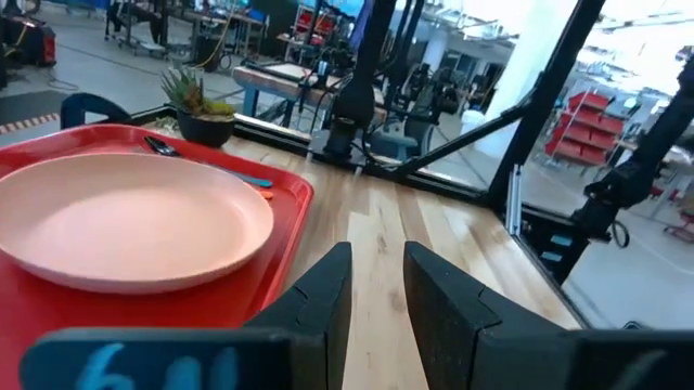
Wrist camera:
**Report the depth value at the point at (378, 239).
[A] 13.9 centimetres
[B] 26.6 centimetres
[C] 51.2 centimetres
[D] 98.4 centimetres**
[C] 51.2 centimetres

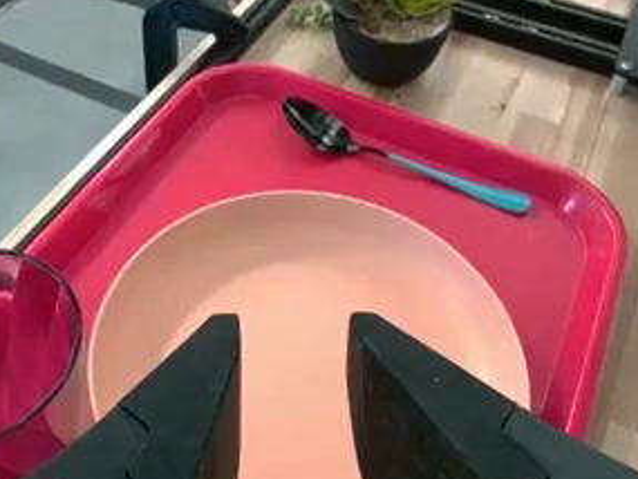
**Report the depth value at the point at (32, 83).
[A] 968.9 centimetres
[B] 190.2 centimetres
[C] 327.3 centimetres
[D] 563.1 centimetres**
[B] 190.2 centimetres

